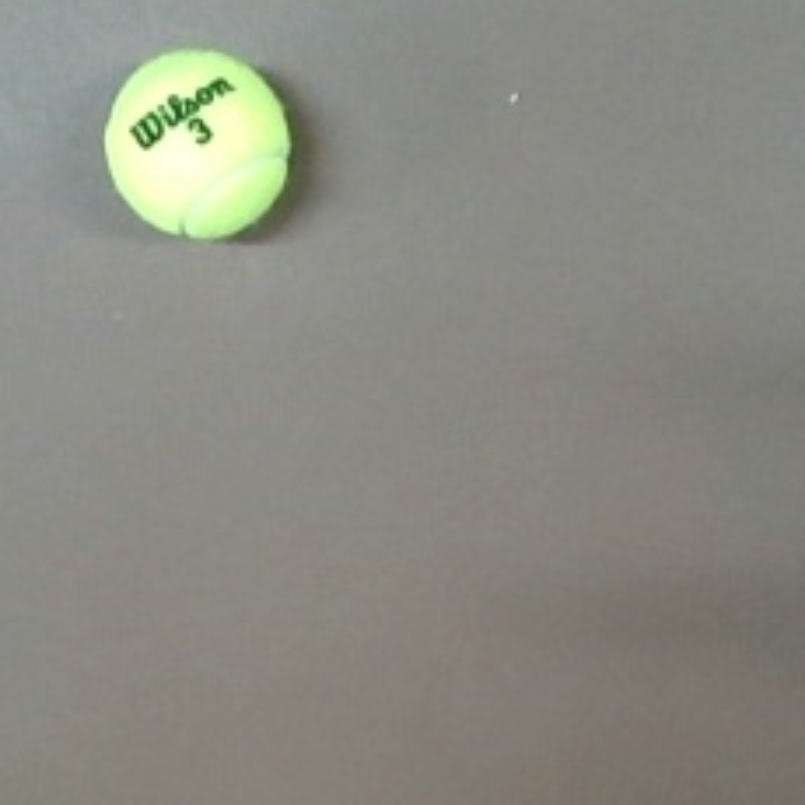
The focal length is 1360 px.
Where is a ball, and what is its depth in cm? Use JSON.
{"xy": [197, 127], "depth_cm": 49.0}
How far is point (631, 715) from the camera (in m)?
0.607
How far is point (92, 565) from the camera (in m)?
0.598
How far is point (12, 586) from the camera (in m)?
0.603
